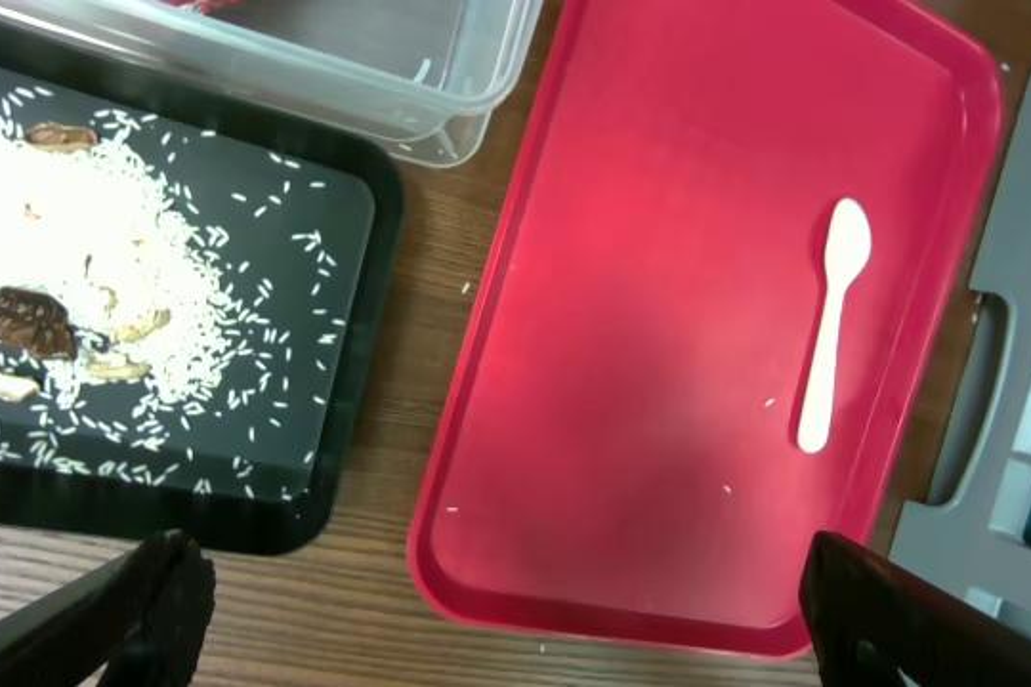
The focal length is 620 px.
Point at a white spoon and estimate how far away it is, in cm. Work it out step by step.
Location: (846, 250)
Edge pixels: (811, 453), (856, 202)
Size in pixels = sqrt((856 - 811)^2 + (453 - 202)^2) = 255 px
True size ≈ 15.8 cm
Distance = focal length * true size / size in pixels = 620 * 15.8 / 255 = 38.4 cm
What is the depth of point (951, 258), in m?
0.399
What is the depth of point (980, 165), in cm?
39.7
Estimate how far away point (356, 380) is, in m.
0.300
